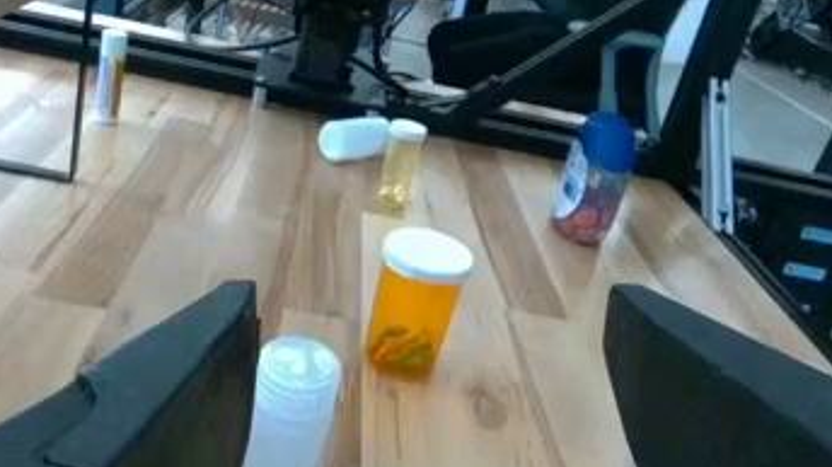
how far away is the white cap at <429, 255> from the camera in this shot
roughly 38.6 centimeters

From the wrist camera, does the white bottle at <293, 376> show up left or right of the gripper?
left

Would moving the gripper 23 centimeters in its pointing direction leave it still before the white bottle at <293, 376>?
no

